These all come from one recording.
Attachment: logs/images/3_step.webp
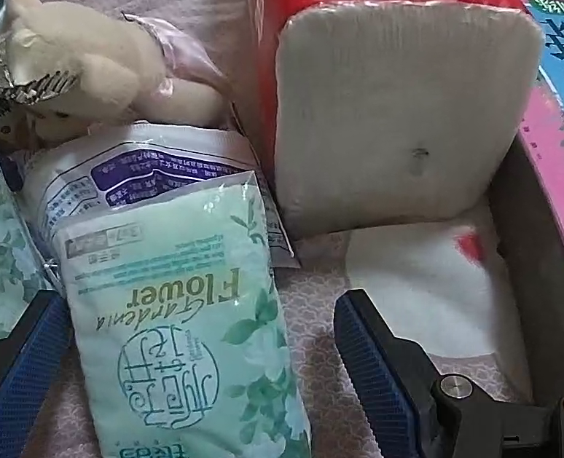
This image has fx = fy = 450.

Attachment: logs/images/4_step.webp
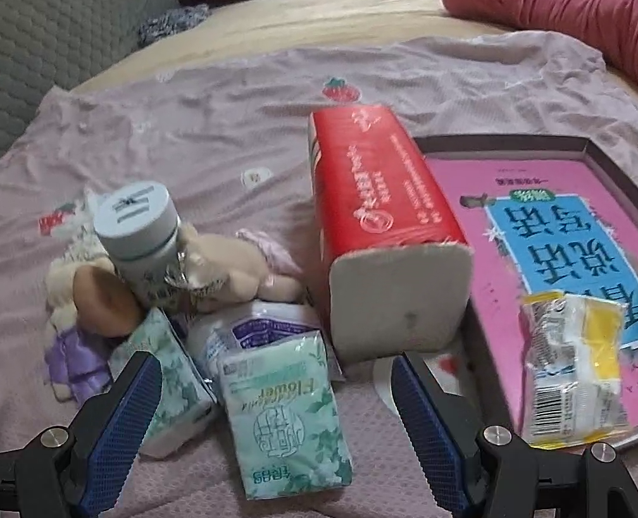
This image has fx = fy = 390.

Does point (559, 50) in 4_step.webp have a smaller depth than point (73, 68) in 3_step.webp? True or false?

False.

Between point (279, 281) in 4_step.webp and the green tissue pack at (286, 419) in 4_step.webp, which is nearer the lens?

The green tissue pack at (286, 419) in 4_step.webp.

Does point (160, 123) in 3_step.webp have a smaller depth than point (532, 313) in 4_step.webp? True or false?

True.

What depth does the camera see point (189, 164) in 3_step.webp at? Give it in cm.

12.8 cm.

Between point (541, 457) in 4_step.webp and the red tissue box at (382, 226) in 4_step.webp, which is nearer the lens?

Point (541, 457) in 4_step.webp.

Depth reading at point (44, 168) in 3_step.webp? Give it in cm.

12.2 cm.

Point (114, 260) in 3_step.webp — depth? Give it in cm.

10.0 cm.

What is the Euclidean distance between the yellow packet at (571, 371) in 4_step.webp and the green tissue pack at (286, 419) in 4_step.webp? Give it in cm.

15.3 cm.

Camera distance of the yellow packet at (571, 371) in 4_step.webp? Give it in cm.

17.3 cm.

